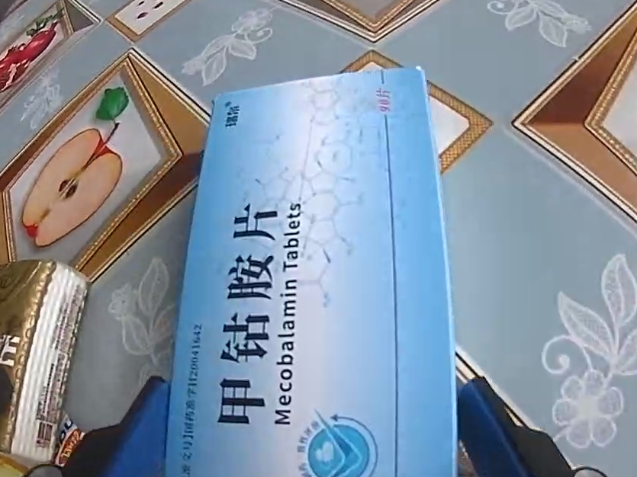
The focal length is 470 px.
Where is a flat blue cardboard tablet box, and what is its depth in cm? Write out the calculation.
Pixel: (317, 289)
Edges: (181, 296), (451, 302)
Size in pixels = √((451 − 181)² + (302 − 296)²) = 270 px
Actual size ≈ 6.6 cm
Depth = focal length × actual size ÷ size in pixels = 470 × 6.6 ÷ 270 = 11.5 cm
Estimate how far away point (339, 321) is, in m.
0.105
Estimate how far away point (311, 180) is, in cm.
12.3
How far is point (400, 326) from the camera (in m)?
0.102
